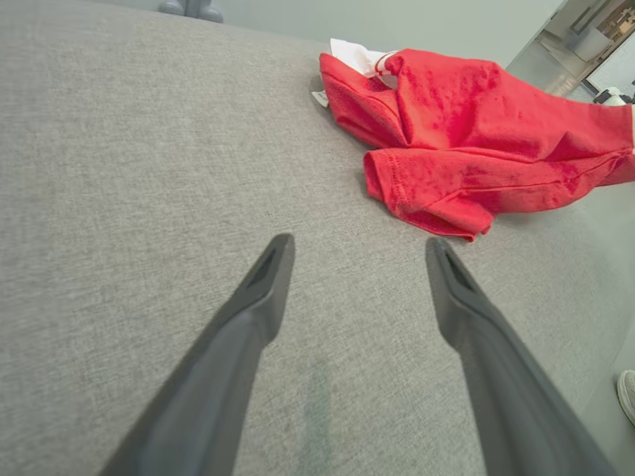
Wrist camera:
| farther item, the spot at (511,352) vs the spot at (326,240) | spot at (326,240) |
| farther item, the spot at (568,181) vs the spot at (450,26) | spot at (450,26) |
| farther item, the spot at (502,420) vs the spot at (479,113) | spot at (479,113) |
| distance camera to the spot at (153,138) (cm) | 19.7 |
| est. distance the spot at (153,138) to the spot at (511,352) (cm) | 20.6 |
